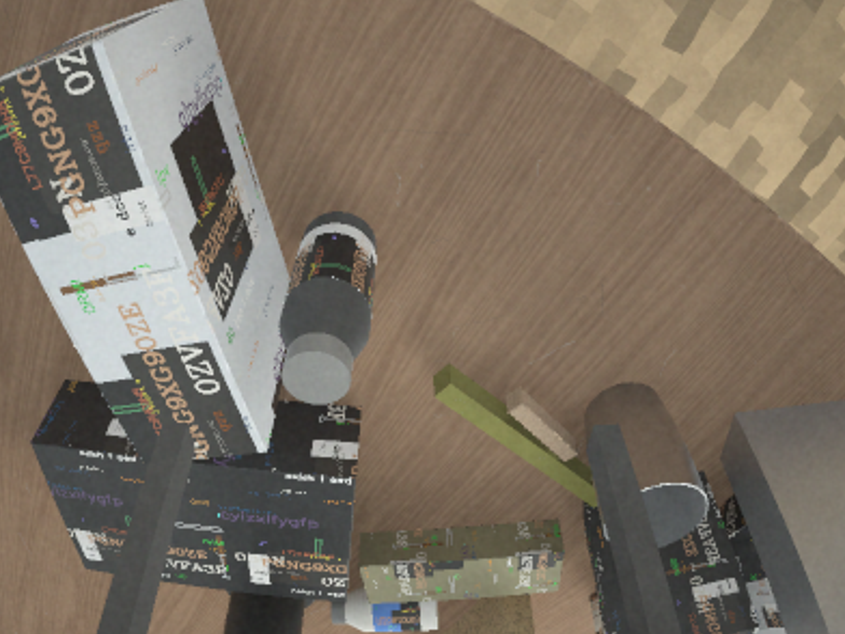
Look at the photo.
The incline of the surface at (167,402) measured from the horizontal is 0 degrees.
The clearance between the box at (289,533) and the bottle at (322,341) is 10 cm.
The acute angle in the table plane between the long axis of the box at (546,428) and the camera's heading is 41 degrees.
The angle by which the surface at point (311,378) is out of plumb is 90 degrees.
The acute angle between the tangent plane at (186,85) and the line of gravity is 0 degrees.
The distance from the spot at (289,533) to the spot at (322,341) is 21 cm.
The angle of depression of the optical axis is 55 degrees.
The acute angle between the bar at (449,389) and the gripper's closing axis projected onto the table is 41 degrees.
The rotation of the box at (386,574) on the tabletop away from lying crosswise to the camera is 5 degrees.
